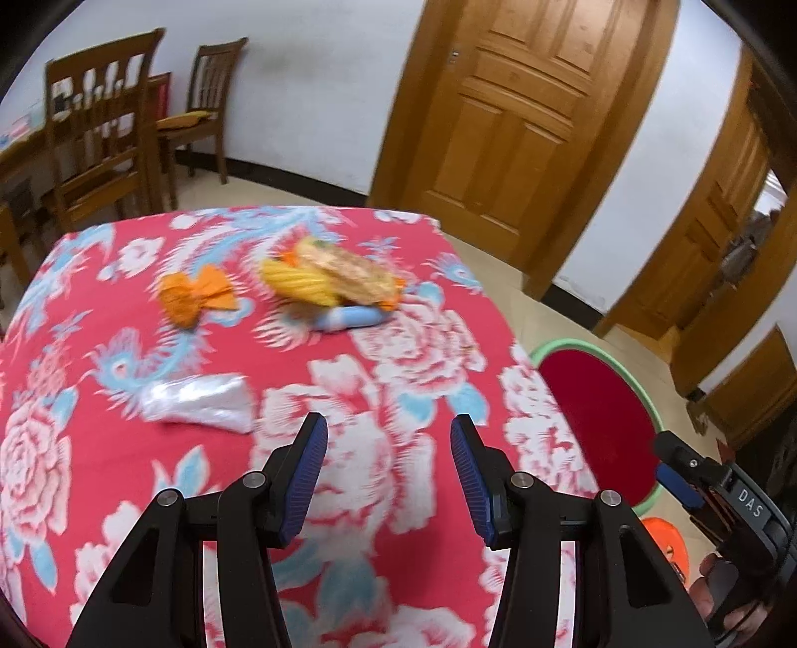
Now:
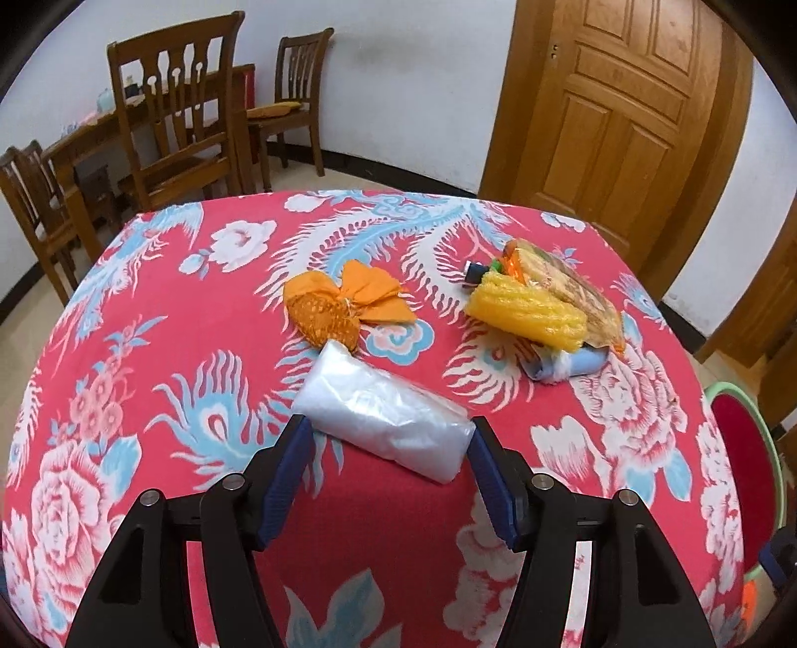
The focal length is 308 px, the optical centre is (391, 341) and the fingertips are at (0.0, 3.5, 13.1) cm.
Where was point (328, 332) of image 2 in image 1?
[176, 314]
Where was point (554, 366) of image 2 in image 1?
[326, 319]
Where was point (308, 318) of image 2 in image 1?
[166, 305]
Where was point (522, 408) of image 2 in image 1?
[305, 349]
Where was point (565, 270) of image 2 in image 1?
[336, 253]
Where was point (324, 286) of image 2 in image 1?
[179, 284]
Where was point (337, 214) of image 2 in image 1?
[206, 229]
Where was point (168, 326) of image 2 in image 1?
[92, 316]
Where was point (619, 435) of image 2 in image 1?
[394, 369]
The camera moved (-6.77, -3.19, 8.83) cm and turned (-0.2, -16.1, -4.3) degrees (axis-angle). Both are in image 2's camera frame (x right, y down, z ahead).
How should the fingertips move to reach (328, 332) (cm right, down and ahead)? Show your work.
In image 1: (176, 314)
Lens distortion: too large to triangulate
Depth by eye ≈ 14.1 cm
Right of the camera = (x - centre x) * depth / focal length = (328 - 391) * 14.1 / 308 = -2.9 cm
Down from the camera = (y - centre y) * depth / focal length = (332 - 341) * 14.1 / 308 = -0.4 cm
From the fingertips = (right, down, depth) - fingertips = (-2.9, -0.4, 14.1) - (0.0, 3.5, 13.1) = (-2.9, -3.9, 1.0) cm
Between the fingers? no
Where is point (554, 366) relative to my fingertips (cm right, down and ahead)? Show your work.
In image 1: (326, 319)
Lens distortion: too large to triangulate
Depth by eye ≈ 14.5 cm
Right of the camera ≈ 8.5 cm
Down from the camera ≈ 1.3 cm
From the fingertips = (right, down, depth) - fingertips = (8.5, 1.3, 14.5) - (0.0, 3.5, 13.1) = (8.5, -2.2, 1.4) cm
Between the fingers? no
